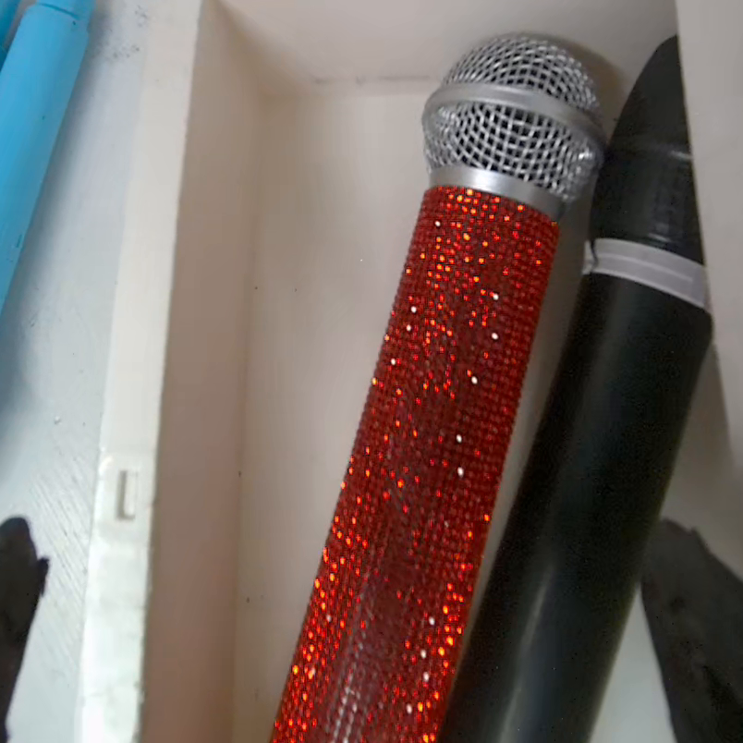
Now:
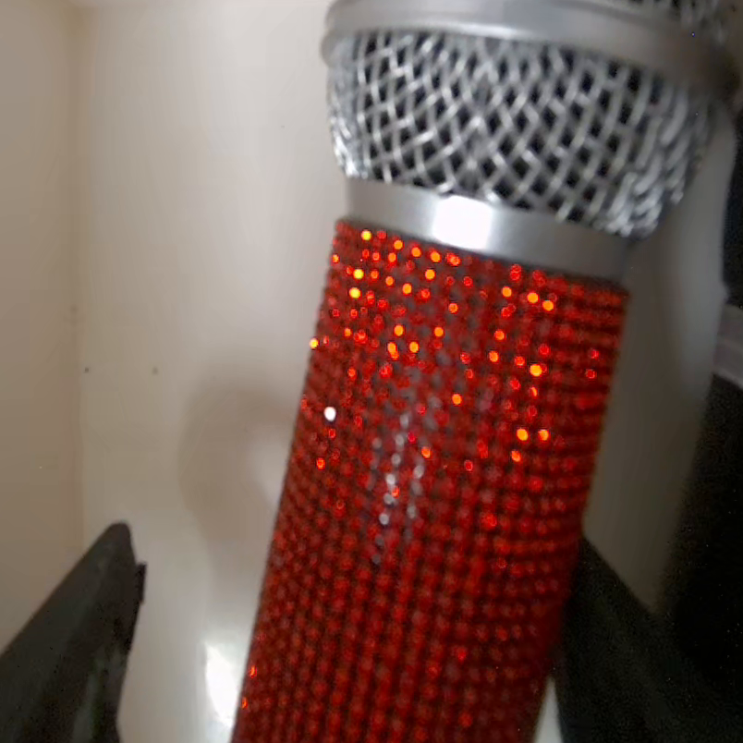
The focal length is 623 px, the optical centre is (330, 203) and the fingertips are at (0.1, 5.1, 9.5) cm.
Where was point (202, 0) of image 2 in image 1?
[337, 95]
